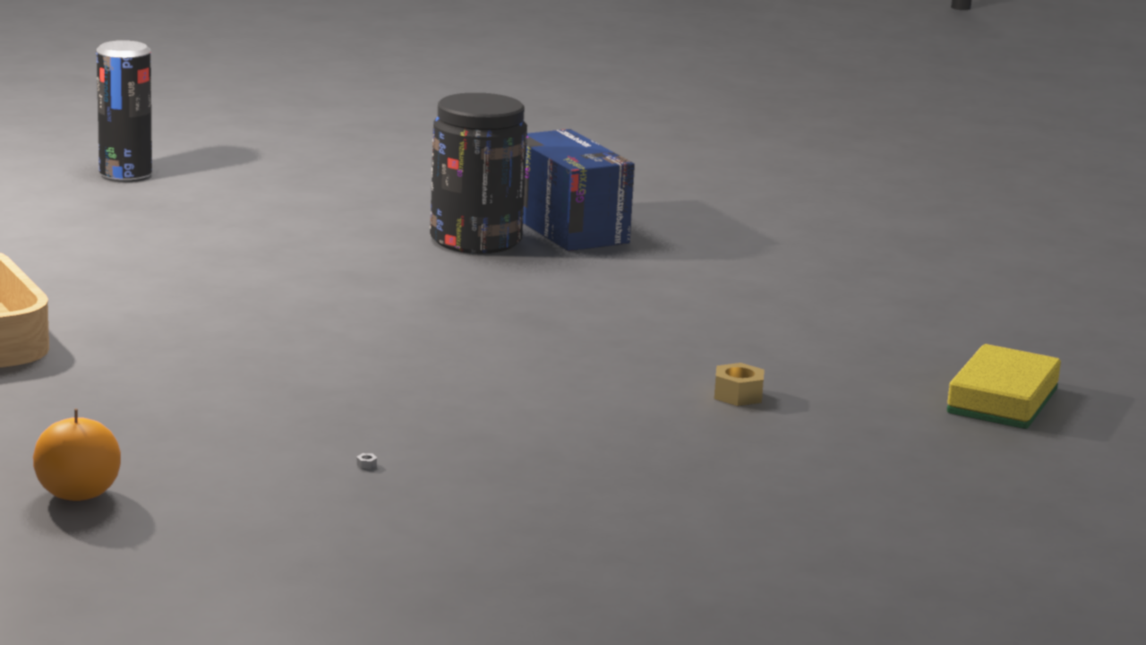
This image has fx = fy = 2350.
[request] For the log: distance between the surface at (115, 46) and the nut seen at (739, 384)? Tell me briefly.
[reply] Roughly 0.81 m.
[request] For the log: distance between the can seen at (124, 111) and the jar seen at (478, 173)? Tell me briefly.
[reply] Roughly 0.40 m.
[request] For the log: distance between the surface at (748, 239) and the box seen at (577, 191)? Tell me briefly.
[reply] Roughly 0.19 m.
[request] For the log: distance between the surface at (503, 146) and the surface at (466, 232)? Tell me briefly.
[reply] Roughly 0.09 m.
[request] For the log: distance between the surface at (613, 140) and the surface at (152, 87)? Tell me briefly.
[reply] Roughly 0.54 m.
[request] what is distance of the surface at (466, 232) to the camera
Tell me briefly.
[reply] Roughly 2.19 m.
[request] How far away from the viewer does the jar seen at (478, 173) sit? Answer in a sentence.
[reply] I'd estimate 2.17 m.
